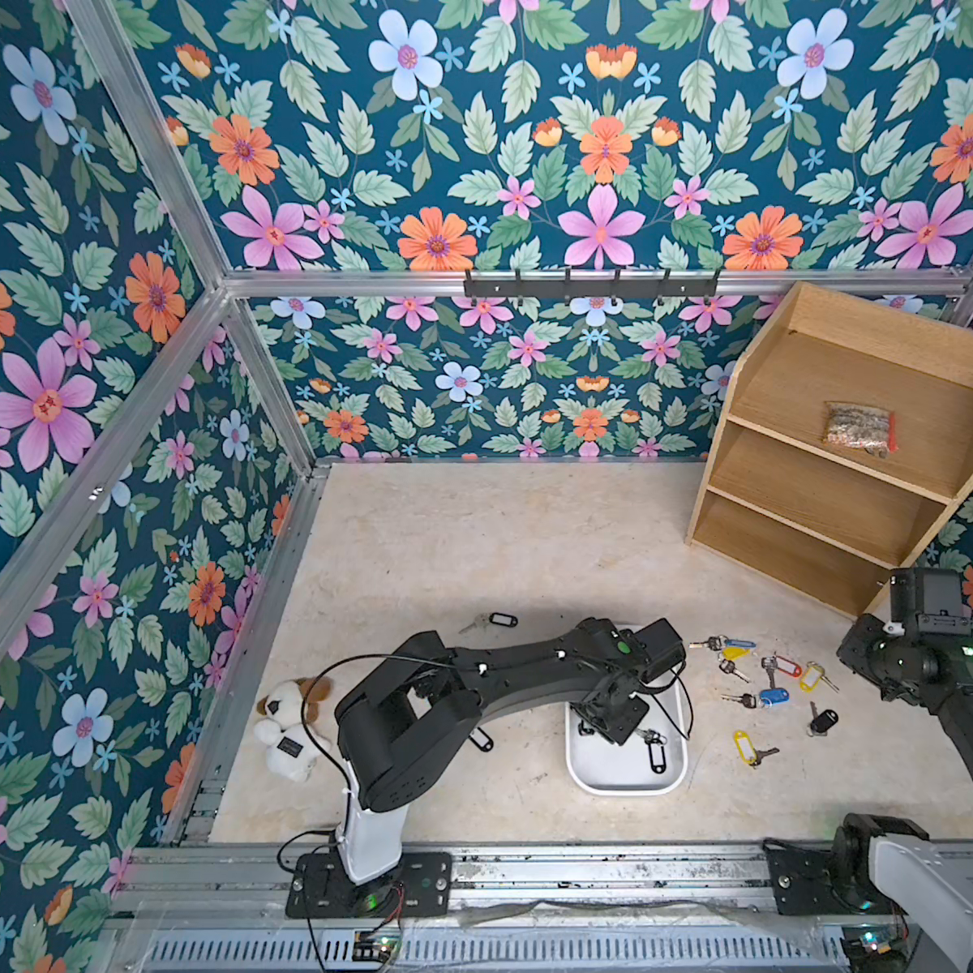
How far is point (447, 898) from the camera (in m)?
0.742
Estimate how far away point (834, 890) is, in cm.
73.4
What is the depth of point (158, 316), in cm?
83.9
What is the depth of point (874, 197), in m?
0.862
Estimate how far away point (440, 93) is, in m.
0.758
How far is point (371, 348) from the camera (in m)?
1.061
